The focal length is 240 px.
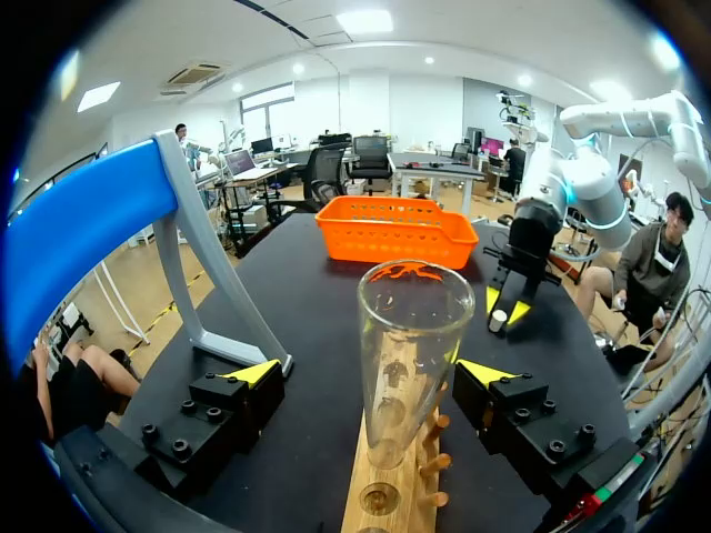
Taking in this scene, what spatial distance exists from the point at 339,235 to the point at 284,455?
0.348 m

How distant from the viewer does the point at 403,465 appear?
0.153 m

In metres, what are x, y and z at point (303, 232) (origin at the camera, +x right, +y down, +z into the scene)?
(-0.156, -0.112, 0.565)

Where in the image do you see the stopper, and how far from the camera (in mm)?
[499,322], 281 mm

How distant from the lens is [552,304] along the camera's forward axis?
330 millimetres

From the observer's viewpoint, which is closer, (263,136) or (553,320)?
(553,320)

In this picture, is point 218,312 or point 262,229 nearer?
point 218,312

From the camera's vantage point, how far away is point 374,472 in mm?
149

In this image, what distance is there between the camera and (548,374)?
0.723 ft

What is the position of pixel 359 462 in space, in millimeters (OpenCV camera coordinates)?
(-6, 160, 158)

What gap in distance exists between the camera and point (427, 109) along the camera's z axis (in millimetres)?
3889

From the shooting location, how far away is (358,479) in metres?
0.144

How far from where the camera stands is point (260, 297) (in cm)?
36.5

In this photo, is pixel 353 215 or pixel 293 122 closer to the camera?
pixel 353 215

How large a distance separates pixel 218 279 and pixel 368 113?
5148 mm

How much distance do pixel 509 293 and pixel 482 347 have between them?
14.6 centimetres

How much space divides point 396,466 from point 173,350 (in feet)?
1.104

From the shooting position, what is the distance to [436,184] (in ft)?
9.803

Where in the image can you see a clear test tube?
[406,334]
